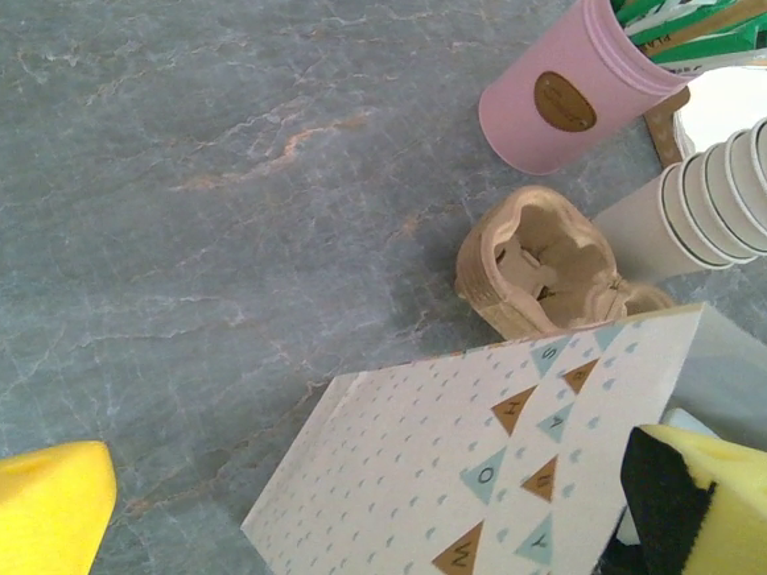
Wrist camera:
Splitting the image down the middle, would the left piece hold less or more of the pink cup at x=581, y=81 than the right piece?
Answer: less
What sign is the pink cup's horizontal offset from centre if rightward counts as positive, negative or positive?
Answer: positive
